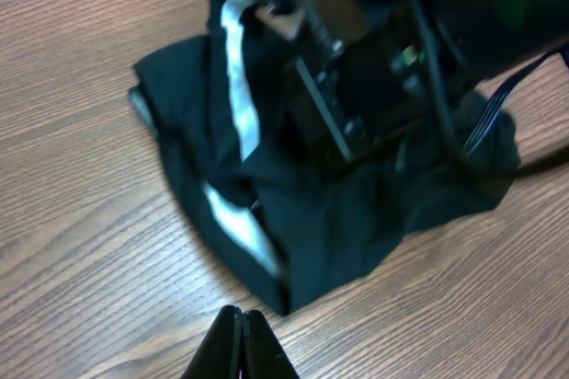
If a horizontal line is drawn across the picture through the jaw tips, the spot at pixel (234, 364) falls below it.
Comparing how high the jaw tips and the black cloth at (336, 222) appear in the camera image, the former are lower.
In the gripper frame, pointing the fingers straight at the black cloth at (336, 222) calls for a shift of 7.9 cm to the right and 8.0 cm down.
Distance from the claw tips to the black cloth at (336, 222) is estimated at 22.4 cm.
